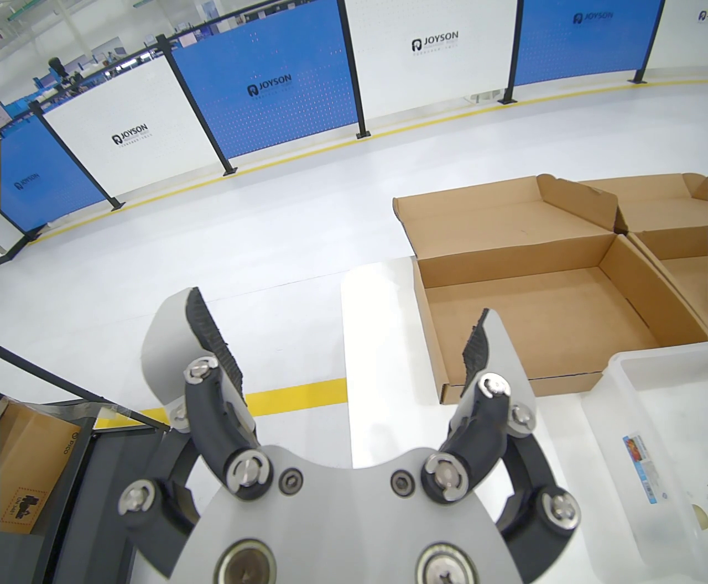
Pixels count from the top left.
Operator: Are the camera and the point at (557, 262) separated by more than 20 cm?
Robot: Yes.
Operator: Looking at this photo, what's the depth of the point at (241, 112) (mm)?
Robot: ~2276 mm.
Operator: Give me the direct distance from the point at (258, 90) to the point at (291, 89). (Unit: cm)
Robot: ~28.1 cm.
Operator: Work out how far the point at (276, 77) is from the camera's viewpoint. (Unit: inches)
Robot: ~83.1 in.
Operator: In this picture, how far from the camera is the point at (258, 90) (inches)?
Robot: ~85.2 in.
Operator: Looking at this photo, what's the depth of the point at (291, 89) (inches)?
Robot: ~85.9 in.
